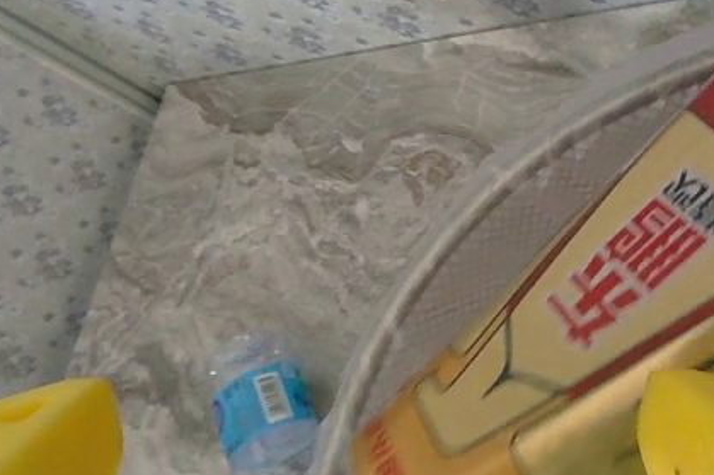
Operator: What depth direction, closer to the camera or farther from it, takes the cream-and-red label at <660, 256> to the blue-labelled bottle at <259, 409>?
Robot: Farther.
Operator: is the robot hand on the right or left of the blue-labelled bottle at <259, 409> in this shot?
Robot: Right.
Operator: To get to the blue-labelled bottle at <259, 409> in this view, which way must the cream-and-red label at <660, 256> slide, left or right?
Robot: Left.
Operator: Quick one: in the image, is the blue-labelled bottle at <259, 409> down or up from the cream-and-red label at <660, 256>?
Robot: Down.
